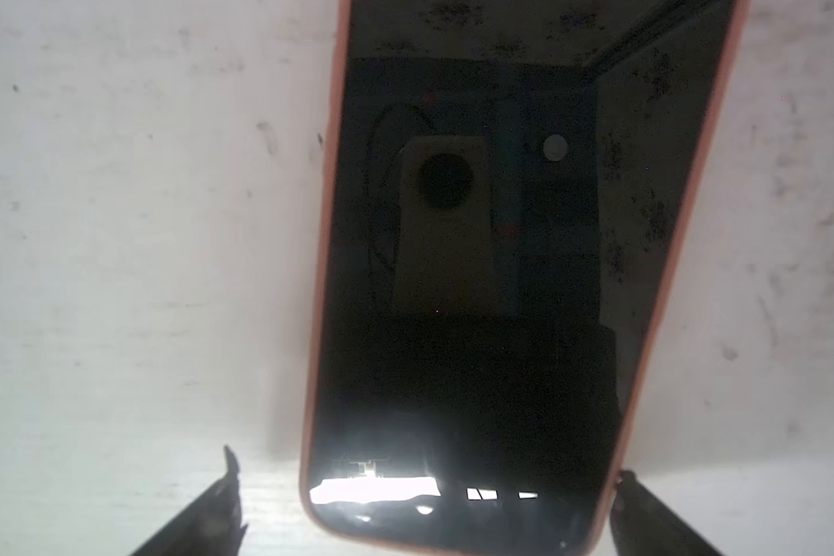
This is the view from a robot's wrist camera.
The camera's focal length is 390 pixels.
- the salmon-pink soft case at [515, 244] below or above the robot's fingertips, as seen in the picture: above
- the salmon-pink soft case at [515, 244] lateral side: right
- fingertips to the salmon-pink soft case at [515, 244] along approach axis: 0.7 in
